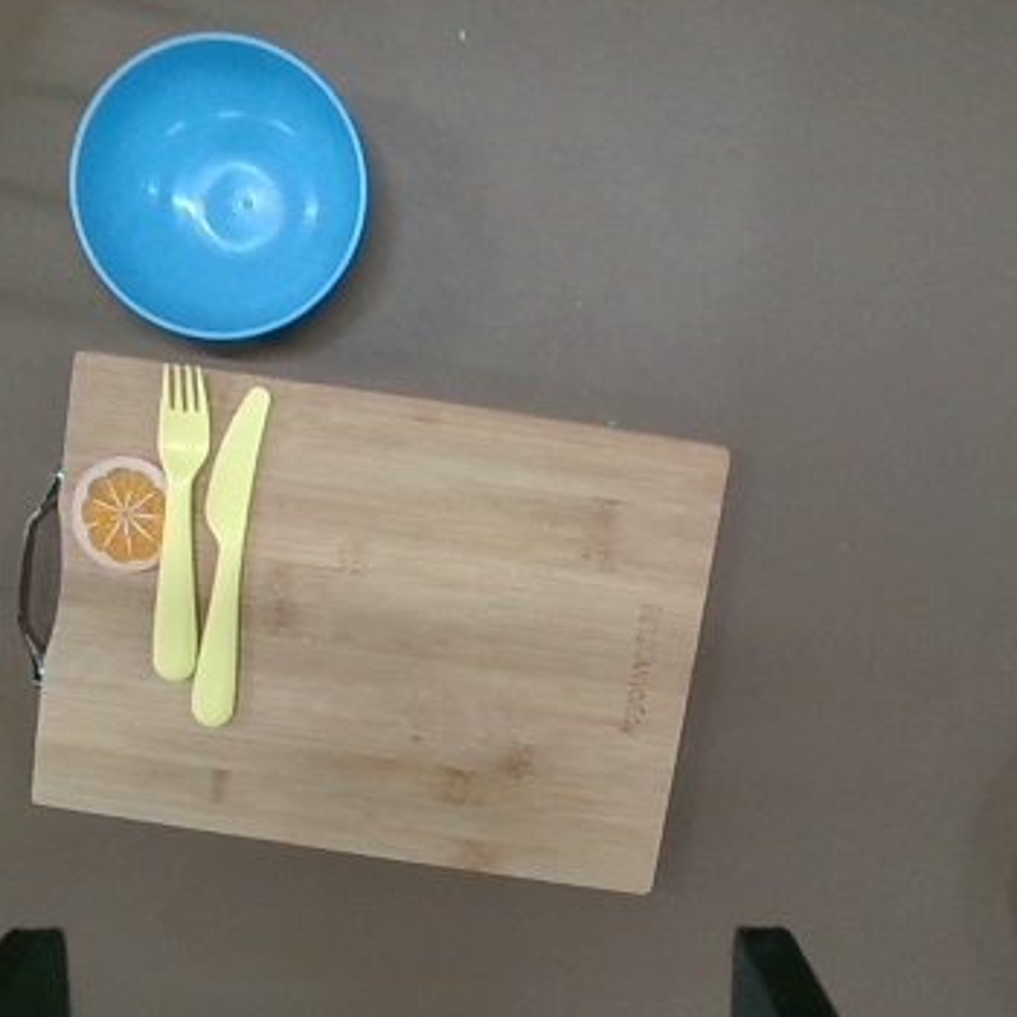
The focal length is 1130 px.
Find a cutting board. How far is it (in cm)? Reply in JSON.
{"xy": [475, 600], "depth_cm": 57.3}
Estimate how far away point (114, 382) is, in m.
0.560
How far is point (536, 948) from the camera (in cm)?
60.9
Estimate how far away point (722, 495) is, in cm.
56.5
